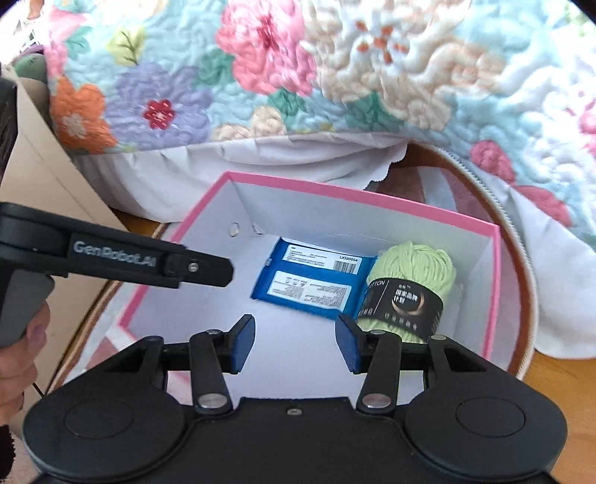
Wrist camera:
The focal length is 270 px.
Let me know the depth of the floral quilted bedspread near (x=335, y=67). 184 millimeters
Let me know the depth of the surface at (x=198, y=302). 304 millimeters
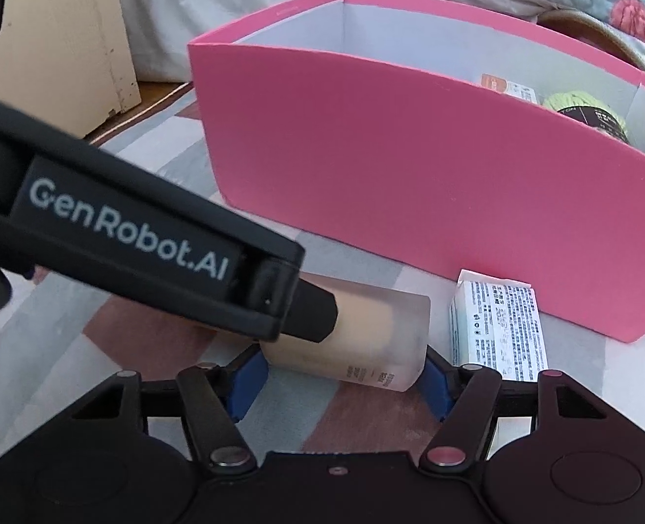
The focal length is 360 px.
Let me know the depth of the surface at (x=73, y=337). 165 millimeters
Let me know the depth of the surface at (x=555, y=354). 157 millimeters
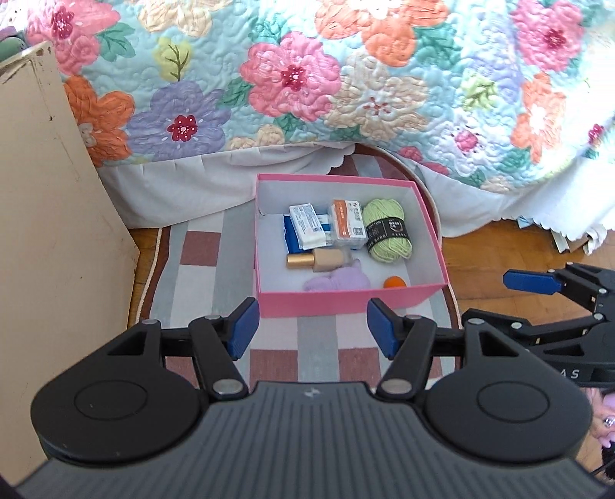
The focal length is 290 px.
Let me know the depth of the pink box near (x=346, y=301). 393 millimeters
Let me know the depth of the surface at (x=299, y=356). 403 millimeters
